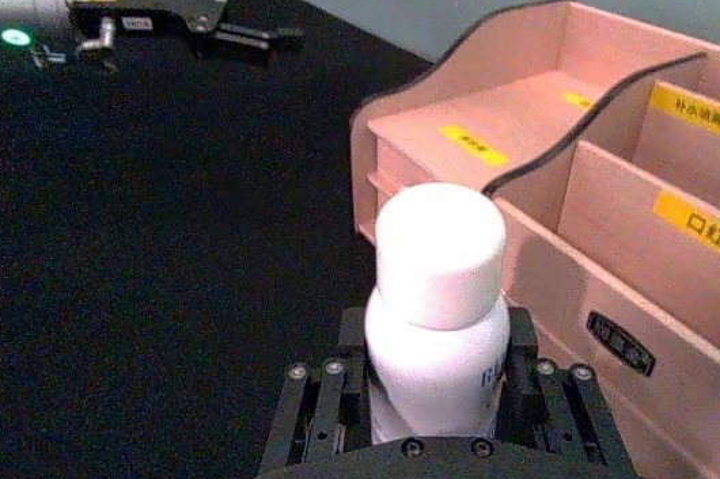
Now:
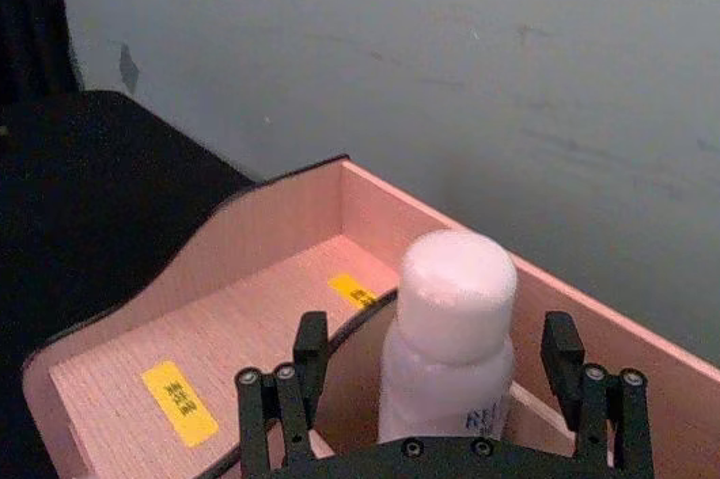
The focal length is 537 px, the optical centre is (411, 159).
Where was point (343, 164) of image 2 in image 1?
[570, 4]
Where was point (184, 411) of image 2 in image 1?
[479, 149]
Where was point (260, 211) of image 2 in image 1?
[509, 30]
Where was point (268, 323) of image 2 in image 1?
[520, 113]
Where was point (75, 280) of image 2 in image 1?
[309, 116]
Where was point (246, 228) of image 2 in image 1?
[498, 43]
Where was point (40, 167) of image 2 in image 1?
hidden
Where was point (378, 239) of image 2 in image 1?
[598, 67]
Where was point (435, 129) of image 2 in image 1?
out of view
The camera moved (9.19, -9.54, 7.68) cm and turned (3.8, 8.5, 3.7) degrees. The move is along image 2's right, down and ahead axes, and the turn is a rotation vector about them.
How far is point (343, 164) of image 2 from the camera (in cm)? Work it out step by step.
In image 1: (570, 4)
Lens distortion: small
Without the rotation = (570, 4) rotated by (-3.8, -8.5, -3.7) degrees = (476, 39)
Disparity in x = 476 - 343 = 133 px
Pixels from centre = 476 - 411 = 65 px
Depth = (focal length * move right - pixels from centre * move ahead) / disparity = (537 * 9.19 - 65 * 7.68) / 133 = (4935.03 - 499.2) / 133 = 4435.83 / 133 = 33.4 cm
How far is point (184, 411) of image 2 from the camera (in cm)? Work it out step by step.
In image 1: (479, 149)
Lens distortion: small
Without the rotation = (479, 149) rotated by (-3.8, -8.5, -3.7) degrees = (399, 183)
Disparity in y = 183 - 411 = -228 px
Pixels from centre = 183 - 159 = 24 px
Depth = (focal length * move down - pixels from centre * move ahead) / disparity = (537 * (-9.54) - 24 * 7.68) / (-228) = (-5122.98 - 184.32) / (-228) = -5307.3 / (-228) = 23.3 cm
